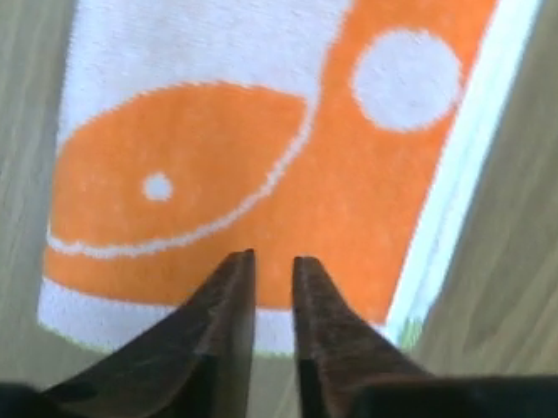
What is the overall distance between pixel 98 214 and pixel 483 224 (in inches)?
4.71

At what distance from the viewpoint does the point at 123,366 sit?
3.36 inches

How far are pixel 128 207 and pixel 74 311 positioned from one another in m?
0.039

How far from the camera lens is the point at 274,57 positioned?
0.181 m

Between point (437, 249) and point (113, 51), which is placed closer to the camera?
point (113, 51)

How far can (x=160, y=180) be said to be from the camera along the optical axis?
188 millimetres

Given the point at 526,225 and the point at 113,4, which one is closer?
the point at 113,4

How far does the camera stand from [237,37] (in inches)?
7.02

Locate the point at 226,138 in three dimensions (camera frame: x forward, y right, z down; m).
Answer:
(0.186, -0.015, -0.020)

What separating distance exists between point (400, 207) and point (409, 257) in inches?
0.71

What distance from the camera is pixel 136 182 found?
0.187 m

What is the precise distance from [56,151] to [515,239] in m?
0.146

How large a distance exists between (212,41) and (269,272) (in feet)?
0.235

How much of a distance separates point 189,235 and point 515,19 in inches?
4.50

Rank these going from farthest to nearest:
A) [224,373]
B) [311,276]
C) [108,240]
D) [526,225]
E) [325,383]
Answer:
[526,225] > [108,240] > [311,276] > [224,373] > [325,383]

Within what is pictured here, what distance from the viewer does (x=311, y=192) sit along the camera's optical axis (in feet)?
0.641

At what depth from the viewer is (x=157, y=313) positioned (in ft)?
0.662

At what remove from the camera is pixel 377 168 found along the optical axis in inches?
7.69

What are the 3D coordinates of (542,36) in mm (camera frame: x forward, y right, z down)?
(191, 78, -51)

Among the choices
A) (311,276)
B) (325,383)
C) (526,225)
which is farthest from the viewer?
(526,225)

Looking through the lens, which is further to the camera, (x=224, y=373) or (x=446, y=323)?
(x=446, y=323)

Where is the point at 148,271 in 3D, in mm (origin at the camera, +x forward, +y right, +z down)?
(197, -38, 18)

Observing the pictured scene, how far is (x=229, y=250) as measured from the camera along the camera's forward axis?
198 millimetres
